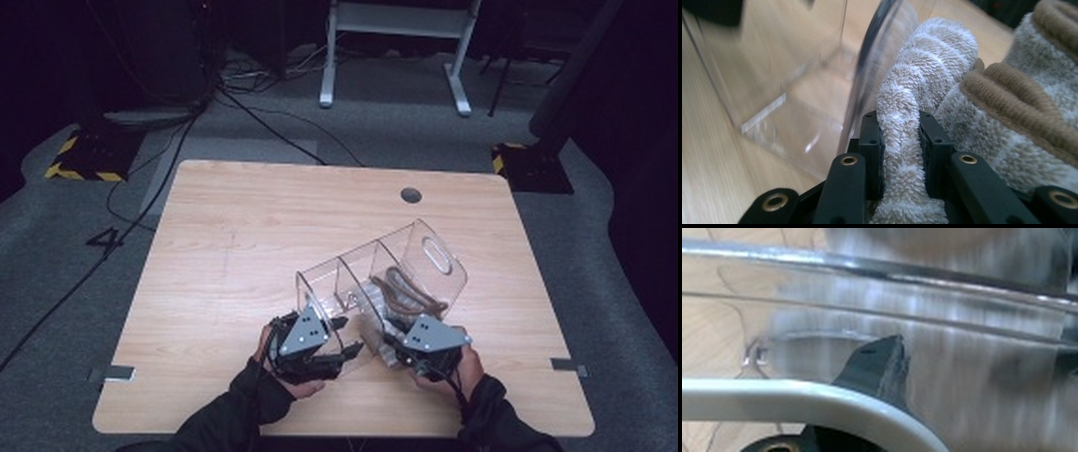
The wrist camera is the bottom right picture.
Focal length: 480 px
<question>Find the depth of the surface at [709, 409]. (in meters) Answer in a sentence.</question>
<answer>The camera is separated from the surface at [709, 409] by 0.083 meters.</answer>
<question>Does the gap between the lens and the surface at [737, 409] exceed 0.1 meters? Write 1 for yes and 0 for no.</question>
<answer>0</answer>
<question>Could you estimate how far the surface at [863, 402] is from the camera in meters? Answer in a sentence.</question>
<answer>Relative to the camera, the surface at [863, 402] sits at a depth of 0.078 meters.</answer>
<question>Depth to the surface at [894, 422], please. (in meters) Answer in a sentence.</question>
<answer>The surface at [894, 422] appears at a camera distance of 0.079 meters.</answer>
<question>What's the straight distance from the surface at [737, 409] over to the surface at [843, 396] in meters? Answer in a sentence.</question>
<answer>From the surface at [737, 409] to the surface at [843, 396] it is 0.017 meters.</answer>
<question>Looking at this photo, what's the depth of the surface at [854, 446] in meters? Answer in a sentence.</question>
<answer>From the viewpoint of this photo, the surface at [854, 446] is 0.082 meters away.</answer>
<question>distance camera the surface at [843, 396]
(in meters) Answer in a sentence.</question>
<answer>The surface at [843, 396] sits 0.078 meters from the camera.</answer>
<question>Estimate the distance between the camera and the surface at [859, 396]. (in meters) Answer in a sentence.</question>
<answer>The distance between the lens and the surface at [859, 396] is 0.078 meters.</answer>
